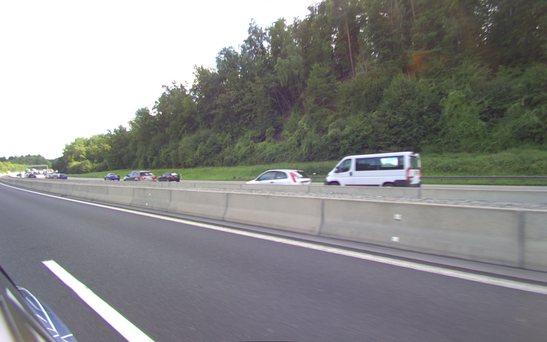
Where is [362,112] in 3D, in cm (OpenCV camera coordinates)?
(1630, -979, 4985)

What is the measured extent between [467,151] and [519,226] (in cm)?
3937

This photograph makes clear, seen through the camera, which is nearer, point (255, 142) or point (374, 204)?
point (374, 204)

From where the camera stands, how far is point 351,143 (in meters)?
46.6

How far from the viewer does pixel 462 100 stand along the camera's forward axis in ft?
126

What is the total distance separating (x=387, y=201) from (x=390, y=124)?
40.6 meters

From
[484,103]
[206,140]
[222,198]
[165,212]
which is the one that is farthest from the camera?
[206,140]

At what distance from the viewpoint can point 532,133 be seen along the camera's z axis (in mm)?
32938

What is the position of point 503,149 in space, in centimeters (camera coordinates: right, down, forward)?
(2868, -248, 3474)

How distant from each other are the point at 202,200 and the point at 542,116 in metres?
41.2

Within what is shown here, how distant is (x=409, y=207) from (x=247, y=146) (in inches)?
2472

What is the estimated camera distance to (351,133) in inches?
1856

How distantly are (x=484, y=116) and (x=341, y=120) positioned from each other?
20.4m

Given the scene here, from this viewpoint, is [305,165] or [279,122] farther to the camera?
[279,122]

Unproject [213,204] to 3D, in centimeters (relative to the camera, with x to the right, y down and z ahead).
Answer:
(-185, 111, 940)

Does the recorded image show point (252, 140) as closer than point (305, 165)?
No

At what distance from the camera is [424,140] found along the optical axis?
4067 cm

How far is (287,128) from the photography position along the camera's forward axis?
63653 mm

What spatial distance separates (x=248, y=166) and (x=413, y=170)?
1975 inches

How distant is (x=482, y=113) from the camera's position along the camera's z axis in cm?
3836

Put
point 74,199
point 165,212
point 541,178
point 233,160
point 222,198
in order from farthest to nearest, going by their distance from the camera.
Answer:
point 233,160, point 541,178, point 74,199, point 165,212, point 222,198

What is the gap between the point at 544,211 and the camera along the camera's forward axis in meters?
4.21

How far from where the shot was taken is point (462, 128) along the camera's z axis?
123 ft
